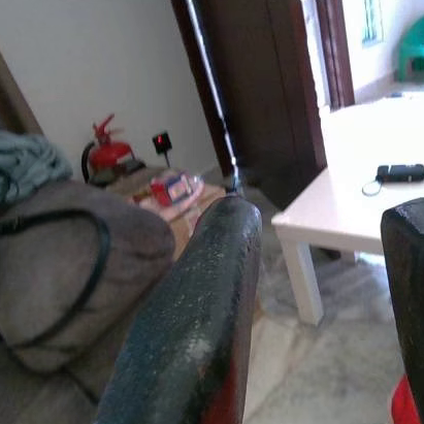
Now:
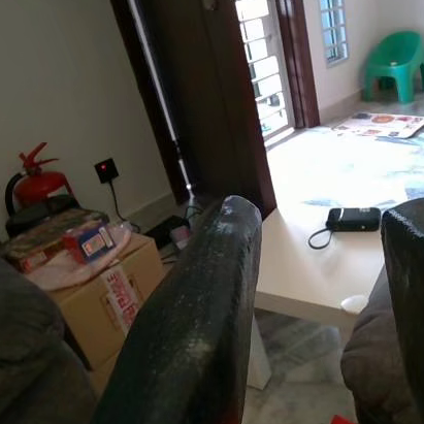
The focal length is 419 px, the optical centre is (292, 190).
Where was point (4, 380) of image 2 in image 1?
[141, 270]
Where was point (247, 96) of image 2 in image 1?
[305, 66]
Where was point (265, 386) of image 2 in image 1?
[319, 323]
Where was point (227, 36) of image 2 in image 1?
[288, 11]
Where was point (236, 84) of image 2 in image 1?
[295, 56]
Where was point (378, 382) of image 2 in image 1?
out of view
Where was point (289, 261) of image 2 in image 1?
[345, 206]
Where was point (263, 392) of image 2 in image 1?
[317, 328]
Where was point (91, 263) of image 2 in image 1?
[176, 205]
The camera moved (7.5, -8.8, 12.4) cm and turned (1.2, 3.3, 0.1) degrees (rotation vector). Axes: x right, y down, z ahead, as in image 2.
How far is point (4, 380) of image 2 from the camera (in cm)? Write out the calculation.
Match in image 1: (141, 270)
Lens distortion: small
Corrected for the turn = (141, 270) rotated by (-1.2, -3.3, -0.1) degrees = (113, 281)
Disparity in x = 113 - 4 = 109 px
Pixels from centre = 113 - 292 = -179 px
Depth = (focal length × move right - pixels from centre × move ahead) / disparity = (419 × 7.5 - (-179) × 12.4) / 109 = (3142.5 - (-2219.6)) / 109 = 5362.1 / 109 = 49.2 cm
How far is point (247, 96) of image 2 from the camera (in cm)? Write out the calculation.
Match in image 1: (305, 66)
Lens distortion: small
Corrected for the turn = (305, 66) rotated by (-1.2, -3.3, -0.1) degrees = (281, 76)
Disparity in x = 281 - 247 = 34 px
Pixels from centre = 281 - 292 = -11 px
Depth = (focal length × move right - pixels from centre × move ahead) / disparity = (419 × 7.5 - (-11) × 12.4) / 34 = (3142.5 - (-136.4)) / 34 = 3278.9 / 34 = 96.4 cm
